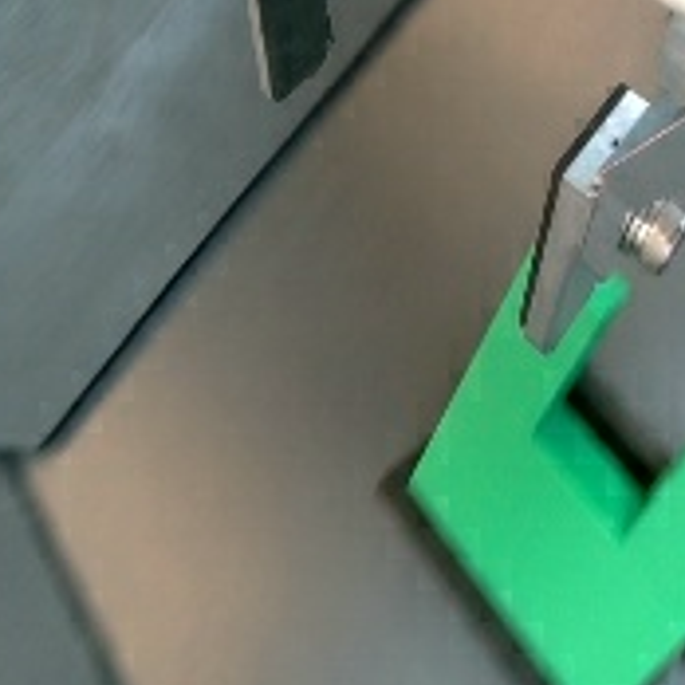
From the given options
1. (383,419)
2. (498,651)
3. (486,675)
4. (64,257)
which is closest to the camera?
(498,651)

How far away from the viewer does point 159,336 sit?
348 mm

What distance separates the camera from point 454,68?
336mm

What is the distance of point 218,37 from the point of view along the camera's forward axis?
32.5 cm

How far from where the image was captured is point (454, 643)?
0.902 feet

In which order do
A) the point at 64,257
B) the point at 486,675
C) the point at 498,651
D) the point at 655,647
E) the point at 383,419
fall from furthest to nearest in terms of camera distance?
the point at 64,257 > the point at 383,419 > the point at 486,675 > the point at 498,651 > the point at 655,647

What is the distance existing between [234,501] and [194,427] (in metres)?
0.038

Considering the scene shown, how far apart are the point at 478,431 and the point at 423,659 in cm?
9.2

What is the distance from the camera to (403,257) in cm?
32.0

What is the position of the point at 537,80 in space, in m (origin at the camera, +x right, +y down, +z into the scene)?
(0.105, -0.106, 0.322)

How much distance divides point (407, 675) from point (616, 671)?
0.310 ft

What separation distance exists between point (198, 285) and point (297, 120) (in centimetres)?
8.9

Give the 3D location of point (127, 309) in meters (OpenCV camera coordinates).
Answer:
(-0.117, -0.014, 0.341)

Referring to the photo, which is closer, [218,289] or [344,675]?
[344,675]

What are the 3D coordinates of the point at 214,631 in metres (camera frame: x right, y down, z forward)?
(-0.061, 0.105, 0.304)

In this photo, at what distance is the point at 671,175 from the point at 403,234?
23.1 centimetres

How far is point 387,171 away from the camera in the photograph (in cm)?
33.3

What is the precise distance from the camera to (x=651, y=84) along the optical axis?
1.002 ft

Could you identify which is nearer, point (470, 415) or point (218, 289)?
point (470, 415)

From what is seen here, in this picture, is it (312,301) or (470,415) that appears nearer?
(470,415)

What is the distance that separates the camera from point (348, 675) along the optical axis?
0.284 m

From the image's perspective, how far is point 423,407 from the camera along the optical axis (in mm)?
301

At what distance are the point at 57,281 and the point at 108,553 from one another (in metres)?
0.110
